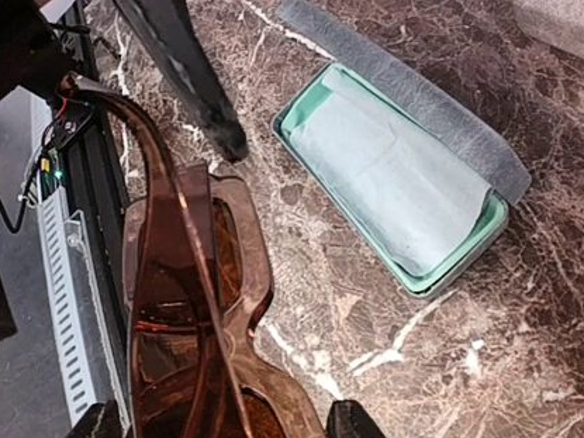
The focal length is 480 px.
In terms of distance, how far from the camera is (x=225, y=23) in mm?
414

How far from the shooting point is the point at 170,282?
0.304 ft

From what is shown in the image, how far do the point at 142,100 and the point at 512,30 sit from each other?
0.336 meters

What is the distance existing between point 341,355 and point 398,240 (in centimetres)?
7.1

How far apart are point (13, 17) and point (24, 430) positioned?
0.404m

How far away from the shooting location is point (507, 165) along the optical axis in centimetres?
17.9

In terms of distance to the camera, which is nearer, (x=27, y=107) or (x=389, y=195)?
(x=389, y=195)

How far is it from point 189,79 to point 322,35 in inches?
6.41

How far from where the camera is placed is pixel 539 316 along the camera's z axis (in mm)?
216

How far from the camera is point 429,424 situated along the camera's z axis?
0.225m

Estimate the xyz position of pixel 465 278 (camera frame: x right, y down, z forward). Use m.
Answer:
(0.091, 0.031, 0.242)

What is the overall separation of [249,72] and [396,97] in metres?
0.204

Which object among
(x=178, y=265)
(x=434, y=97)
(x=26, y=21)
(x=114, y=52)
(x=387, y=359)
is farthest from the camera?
(x=114, y=52)

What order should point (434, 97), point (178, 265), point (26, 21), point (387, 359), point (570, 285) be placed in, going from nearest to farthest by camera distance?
point (178, 265) < point (26, 21) < point (434, 97) < point (570, 285) < point (387, 359)

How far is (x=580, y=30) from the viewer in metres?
0.213

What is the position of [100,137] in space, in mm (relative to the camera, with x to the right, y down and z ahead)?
(-194, -82, 460)

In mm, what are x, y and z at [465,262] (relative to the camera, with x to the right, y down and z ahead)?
(88, 23, 234)

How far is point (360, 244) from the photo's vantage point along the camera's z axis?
11.00 inches

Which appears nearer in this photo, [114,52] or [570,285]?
[570,285]

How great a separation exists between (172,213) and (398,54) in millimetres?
253

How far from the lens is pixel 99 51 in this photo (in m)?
0.534

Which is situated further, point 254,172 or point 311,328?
point 254,172

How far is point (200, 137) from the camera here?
38.1 cm
